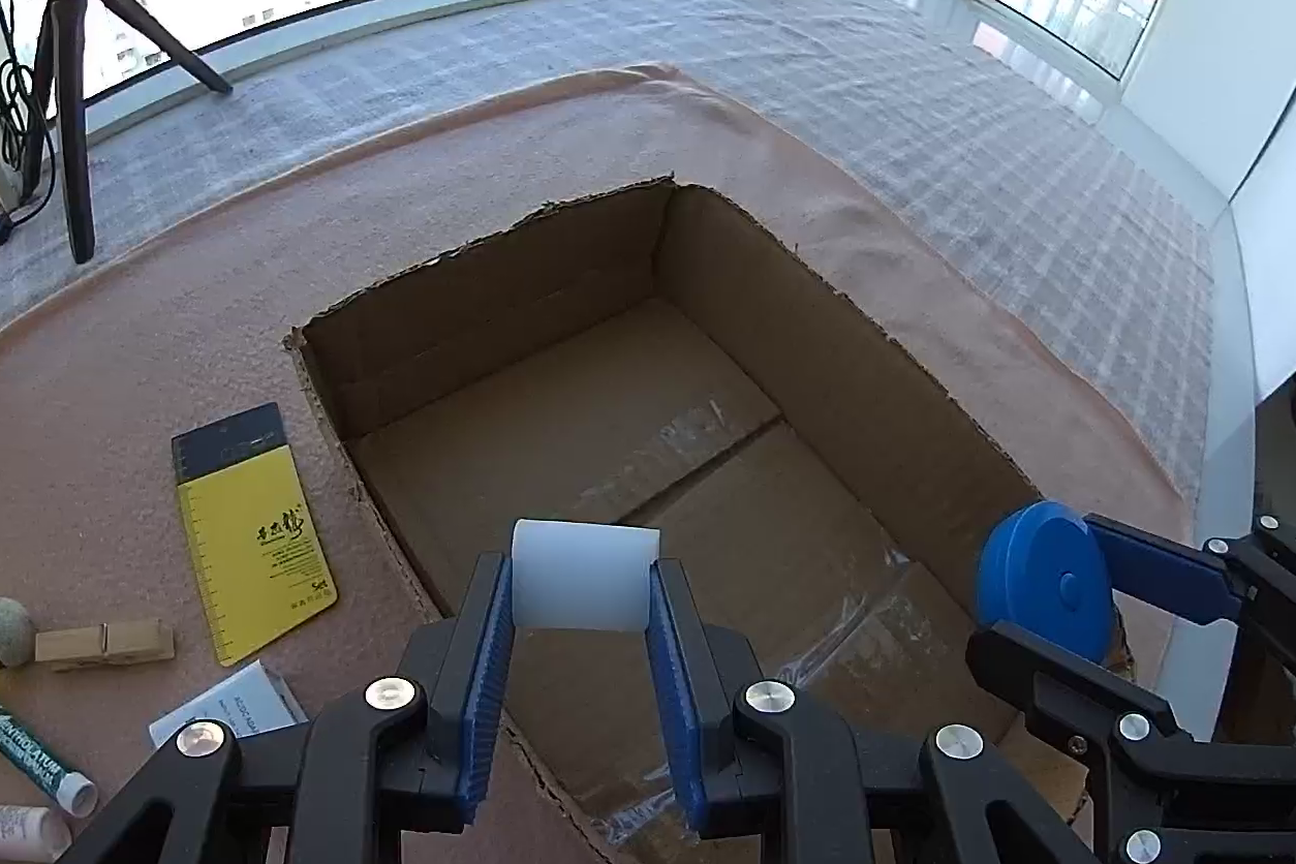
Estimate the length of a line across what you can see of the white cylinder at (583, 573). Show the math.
Real size: about 2.1 cm
Edges: (580, 629), (586, 523)
Size in pixels = sqrt((586 - 580)^2 + (629 - 523)^2) = 106 px
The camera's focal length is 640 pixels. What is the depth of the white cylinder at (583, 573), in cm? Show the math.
Depth = focal length * real size / size in pixels = 640 * 2.1 / 106 = 12.7 cm
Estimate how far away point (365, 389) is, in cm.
21.7
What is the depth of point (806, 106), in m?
0.45
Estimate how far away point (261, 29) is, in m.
0.42
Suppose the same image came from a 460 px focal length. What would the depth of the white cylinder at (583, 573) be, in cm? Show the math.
Depth = focal length * real size / size in pixels = 460 * 2.1 / 106 = 9.1 cm
